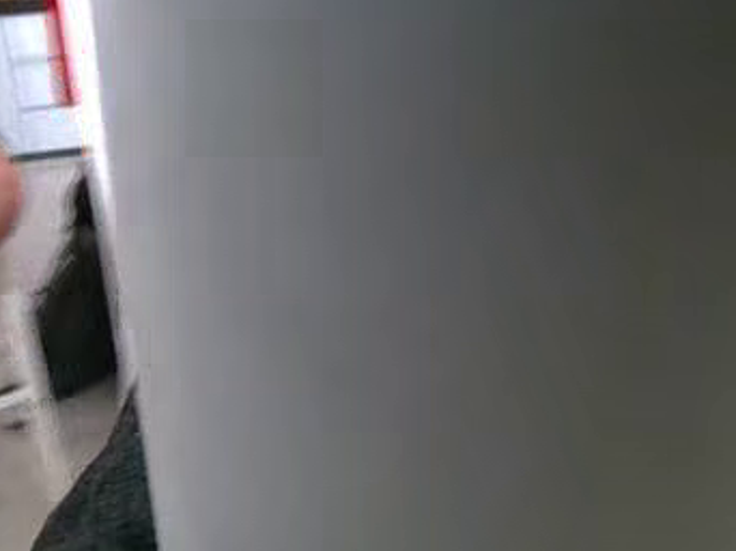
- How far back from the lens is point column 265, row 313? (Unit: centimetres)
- 5.2 cm
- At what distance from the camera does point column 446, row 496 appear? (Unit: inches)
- 2.0 in
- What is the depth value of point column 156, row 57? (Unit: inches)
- 2.0 in
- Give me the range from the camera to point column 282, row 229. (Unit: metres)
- 0.049 m
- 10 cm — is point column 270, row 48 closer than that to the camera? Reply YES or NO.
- YES
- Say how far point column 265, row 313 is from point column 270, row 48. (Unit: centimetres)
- 1.6 cm
